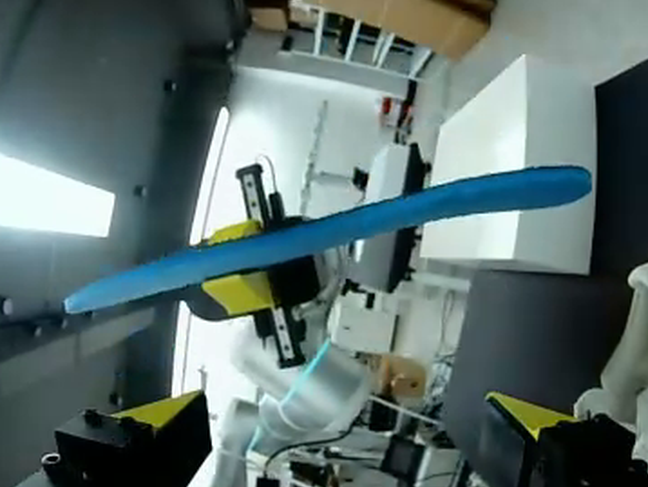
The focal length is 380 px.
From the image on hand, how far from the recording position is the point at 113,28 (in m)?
2.864

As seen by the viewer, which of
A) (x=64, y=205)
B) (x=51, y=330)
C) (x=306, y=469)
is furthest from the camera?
(x=51, y=330)

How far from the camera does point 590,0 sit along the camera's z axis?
4.448ft

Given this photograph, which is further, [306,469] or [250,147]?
[250,147]

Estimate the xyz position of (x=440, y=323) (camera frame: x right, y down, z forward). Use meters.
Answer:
(0.913, 0.622, 2.869)

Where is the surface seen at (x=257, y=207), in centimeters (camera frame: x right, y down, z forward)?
(-4.7, -2.6, 26.8)

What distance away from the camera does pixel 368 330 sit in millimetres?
3929

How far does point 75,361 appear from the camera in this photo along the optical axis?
2837 mm

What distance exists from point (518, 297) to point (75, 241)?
388.1 centimetres

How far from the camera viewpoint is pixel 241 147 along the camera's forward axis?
195.76 inches

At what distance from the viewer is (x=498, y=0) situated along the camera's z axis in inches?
100.28

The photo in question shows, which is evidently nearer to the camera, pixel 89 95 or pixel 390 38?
pixel 89 95

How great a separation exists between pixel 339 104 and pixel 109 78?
3014 millimetres

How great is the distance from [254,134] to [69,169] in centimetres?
258.4

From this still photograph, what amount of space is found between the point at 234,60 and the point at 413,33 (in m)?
2.754

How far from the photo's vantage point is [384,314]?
13.019 ft

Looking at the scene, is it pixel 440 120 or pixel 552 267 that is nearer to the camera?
pixel 552 267

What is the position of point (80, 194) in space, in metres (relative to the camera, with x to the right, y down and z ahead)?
(-1.421, -0.301, 1.902)

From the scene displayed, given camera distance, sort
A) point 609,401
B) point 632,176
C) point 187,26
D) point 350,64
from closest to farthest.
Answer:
point 609,401 < point 632,176 < point 187,26 < point 350,64

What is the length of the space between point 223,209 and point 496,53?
3747mm

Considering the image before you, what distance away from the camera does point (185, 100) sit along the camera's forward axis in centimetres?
488.8

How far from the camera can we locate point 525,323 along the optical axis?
1.915 feet

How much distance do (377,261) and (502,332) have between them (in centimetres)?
129.2
